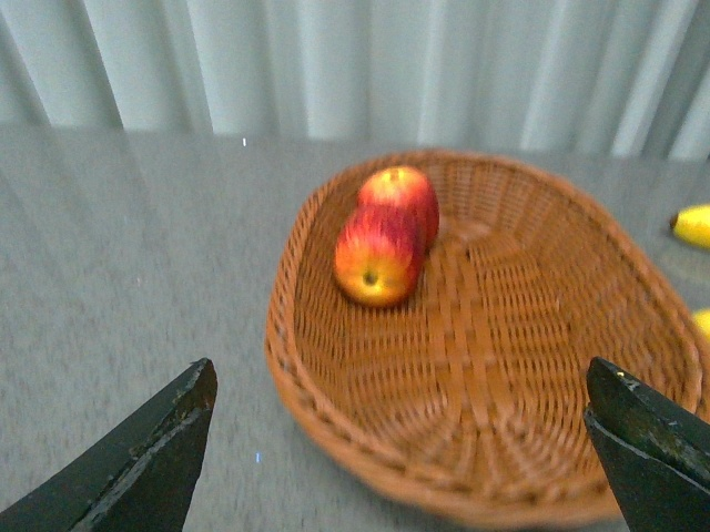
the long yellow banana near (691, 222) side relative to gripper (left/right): right
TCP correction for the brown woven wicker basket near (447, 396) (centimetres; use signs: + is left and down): (-4.7, 12.6)
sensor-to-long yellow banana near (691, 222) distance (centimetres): 40.0
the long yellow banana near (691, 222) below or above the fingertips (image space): above
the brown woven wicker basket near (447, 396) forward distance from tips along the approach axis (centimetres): 11.4
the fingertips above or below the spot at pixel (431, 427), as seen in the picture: above
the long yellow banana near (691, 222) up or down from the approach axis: down
